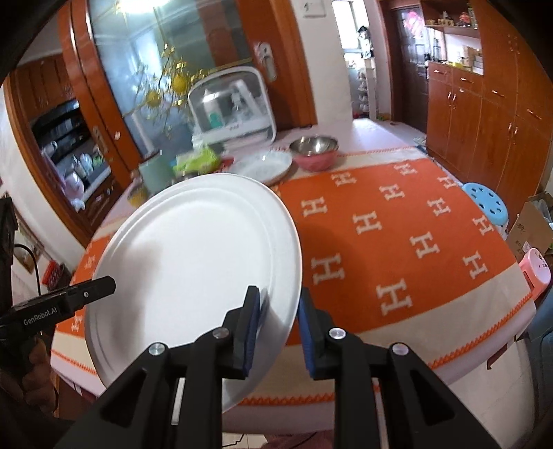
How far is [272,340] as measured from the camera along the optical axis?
9.9 centimetres

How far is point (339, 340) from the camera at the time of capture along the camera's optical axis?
7.2 centimetres

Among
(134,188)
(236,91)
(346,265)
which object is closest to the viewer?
(346,265)

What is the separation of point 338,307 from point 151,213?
258 mm

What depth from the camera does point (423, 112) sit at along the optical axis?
1992 millimetres

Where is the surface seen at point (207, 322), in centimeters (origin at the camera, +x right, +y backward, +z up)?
(-5.0, -13.9, -6.2)

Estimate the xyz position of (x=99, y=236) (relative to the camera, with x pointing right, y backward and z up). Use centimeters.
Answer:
(-65.0, -57.1, 0.3)

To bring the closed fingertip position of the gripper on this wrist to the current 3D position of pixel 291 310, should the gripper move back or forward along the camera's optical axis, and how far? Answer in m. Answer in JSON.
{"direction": "back", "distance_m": 0.024}

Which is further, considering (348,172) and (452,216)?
(348,172)

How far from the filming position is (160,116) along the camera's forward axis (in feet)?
2.284

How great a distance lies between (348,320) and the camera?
0.248 m

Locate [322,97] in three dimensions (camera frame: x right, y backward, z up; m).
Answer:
(0.179, -0.690, 0.552)

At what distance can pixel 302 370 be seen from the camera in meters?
0.216

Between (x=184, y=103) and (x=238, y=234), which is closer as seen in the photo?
(x=238, y=234)

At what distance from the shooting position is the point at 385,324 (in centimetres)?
22.9

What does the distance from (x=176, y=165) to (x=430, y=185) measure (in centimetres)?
72.8

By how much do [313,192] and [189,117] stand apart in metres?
0.647

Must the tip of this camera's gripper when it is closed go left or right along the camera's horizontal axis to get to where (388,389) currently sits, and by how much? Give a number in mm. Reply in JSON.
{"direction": "right", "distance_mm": 38}

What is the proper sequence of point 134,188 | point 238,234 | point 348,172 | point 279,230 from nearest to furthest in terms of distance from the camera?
point 279,230 → point 238,234 → point 348,172 → point 134,188

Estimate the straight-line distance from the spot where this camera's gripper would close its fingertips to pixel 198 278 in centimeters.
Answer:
7.3

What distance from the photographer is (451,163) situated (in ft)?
4.708

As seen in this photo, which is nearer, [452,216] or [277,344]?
[277,344]

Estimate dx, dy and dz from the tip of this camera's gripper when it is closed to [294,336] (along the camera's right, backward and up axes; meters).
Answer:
(0.021, -0.121, -0.090)

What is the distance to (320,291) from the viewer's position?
11.32 inches

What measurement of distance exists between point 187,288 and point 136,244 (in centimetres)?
9.7

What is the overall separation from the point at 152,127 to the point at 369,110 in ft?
10.240

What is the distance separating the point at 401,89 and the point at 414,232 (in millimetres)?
3343
